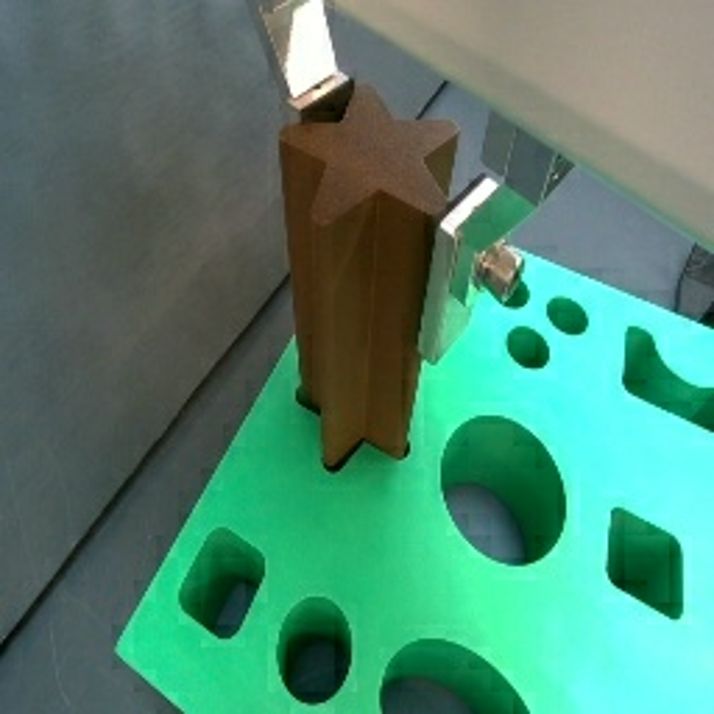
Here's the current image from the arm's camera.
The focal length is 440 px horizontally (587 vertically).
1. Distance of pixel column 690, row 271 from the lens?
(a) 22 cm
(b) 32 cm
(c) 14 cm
(b)
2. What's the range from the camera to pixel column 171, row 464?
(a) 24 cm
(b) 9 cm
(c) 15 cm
(a)
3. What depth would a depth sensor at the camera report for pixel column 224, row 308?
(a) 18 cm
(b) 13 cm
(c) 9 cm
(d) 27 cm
(d)
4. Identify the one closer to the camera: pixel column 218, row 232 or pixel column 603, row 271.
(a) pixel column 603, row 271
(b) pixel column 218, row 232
(b)
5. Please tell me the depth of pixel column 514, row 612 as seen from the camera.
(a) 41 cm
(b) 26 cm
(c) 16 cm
(c)
